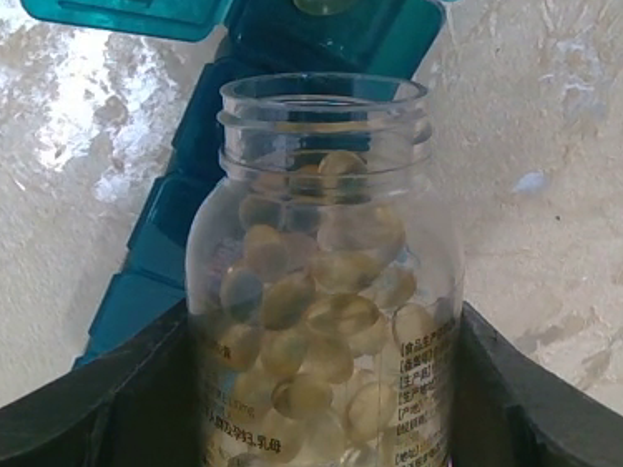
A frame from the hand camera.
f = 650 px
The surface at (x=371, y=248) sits 4.2 in from the camera.
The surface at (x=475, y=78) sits 6.2 in from the camera.
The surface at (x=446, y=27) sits 5.9 in from the camera.
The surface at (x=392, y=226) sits 4.2 in from the camera.
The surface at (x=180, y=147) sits 5.5 in from the camera.
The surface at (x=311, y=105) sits 4.1 in from the camera.
